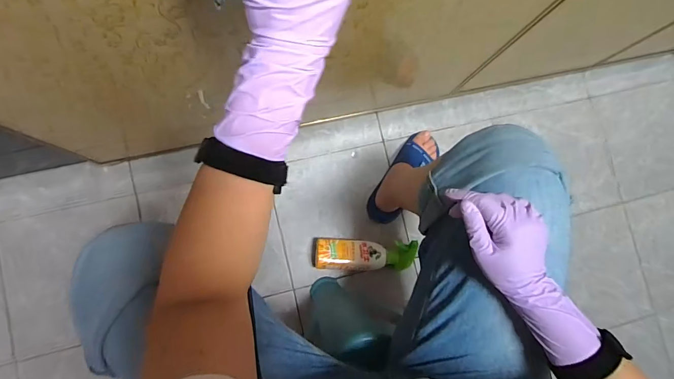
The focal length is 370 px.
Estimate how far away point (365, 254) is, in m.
0.84
